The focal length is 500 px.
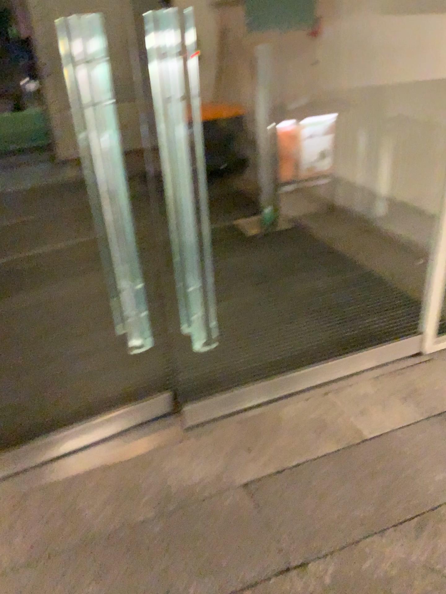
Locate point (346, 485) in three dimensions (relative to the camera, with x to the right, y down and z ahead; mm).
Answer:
(452, 709, 1811)

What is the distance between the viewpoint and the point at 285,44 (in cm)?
434

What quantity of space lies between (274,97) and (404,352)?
3133 millimetres

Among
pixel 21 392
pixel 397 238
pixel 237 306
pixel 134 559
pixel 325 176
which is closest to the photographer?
pixel 134 559

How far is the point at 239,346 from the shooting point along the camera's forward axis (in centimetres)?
268

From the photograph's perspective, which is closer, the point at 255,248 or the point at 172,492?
the point at 172,492

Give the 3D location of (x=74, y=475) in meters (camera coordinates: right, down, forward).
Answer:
(-0.57, 0.72, 1.93)

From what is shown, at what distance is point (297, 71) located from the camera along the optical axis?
4.30 meters

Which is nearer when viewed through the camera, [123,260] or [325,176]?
[123,260]

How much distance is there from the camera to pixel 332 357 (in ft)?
8.32

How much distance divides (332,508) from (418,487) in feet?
1.06

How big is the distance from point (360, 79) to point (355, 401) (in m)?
2.47

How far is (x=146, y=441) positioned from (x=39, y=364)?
35.5 inches

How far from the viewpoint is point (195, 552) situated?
160cm

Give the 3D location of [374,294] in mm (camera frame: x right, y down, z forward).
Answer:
(939, 26, 3072)

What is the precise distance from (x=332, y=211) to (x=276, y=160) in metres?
0.86

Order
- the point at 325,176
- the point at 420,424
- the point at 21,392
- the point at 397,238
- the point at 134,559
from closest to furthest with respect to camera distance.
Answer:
the point at 134,559 < the point at 420,424 < the point at 21,392 < the point at 397,238 < the point at 325,176

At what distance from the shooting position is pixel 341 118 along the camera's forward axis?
3.89m

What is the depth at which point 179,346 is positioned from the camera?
2662 mm

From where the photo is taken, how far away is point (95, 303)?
3207 mm

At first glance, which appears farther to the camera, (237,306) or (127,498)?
(237,306)

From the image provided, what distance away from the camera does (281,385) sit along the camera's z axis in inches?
88.1

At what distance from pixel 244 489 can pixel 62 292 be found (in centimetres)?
208
